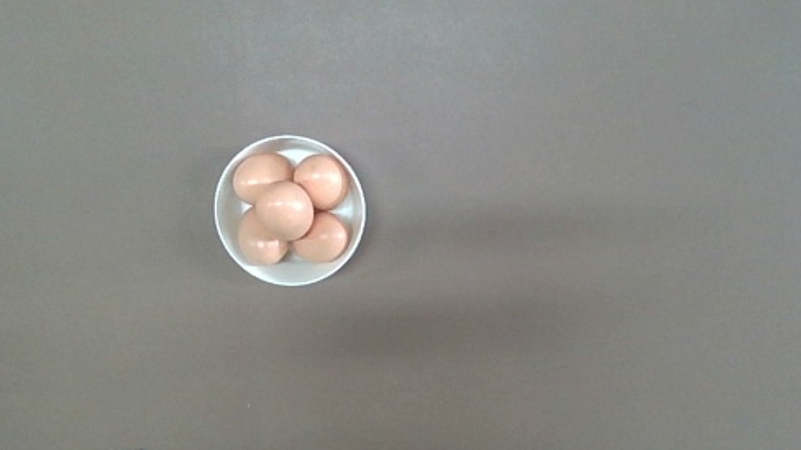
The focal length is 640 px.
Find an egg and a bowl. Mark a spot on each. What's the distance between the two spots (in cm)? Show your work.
Egg: pixel (266, 169), depth: about 49.6 cm
Bowl: pixel (291, 270), depth: about 52.3 cm
Gap across the image: about 8.1 cm
Depth gap = 52.3 - 49.6 = 2.7 cm
Distance = sqrt(gap across the image^2 + depth gap^2) = sqrt(8.1^2 + 2.7^2) = 8.5 cm
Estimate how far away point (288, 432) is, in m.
0.584
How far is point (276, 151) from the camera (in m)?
0.518
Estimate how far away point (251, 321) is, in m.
0.566
